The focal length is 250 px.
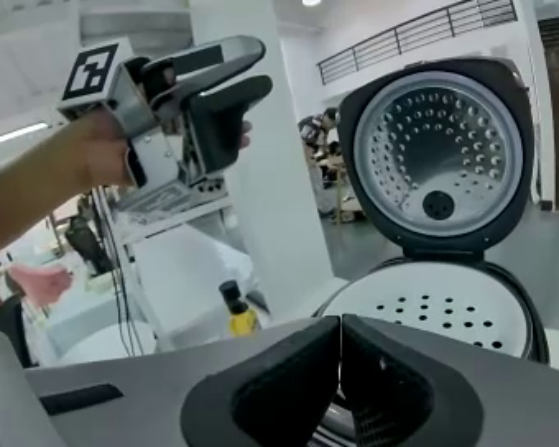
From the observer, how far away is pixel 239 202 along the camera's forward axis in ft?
3.067

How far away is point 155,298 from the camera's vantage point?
1.310 meters

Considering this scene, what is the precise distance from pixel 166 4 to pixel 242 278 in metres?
1.294

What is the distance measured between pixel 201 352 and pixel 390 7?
7.626 metres

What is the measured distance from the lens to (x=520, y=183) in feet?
0.683

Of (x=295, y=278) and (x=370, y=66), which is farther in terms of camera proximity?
(x=370, y=66)

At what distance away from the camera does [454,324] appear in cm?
24.9

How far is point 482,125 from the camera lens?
0.708 feet

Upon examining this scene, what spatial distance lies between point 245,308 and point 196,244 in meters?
1.684

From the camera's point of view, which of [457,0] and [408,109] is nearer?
[408,109]

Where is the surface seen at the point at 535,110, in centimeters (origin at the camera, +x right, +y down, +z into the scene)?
(204.6, -90.3, 120.9)

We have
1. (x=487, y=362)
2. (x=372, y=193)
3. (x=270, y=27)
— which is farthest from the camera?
(x=270, y=27)

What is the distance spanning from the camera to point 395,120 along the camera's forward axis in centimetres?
29.3

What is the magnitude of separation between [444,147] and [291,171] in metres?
0.661

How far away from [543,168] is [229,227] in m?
3.955

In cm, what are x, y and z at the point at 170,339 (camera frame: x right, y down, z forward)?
(-42.3, 43.5, 91.2)

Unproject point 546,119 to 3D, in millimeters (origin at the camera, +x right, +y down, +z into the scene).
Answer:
(1951, -756, 1063)

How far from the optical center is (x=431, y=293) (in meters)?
0.313

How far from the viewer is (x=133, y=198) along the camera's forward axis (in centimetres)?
19.4

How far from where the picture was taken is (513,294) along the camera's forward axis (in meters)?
0.196

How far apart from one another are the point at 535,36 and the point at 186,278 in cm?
291.7

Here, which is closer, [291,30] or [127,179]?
[127,179]

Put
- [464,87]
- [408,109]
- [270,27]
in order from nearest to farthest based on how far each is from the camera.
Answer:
[464,87] < [408,109] < [270,27]
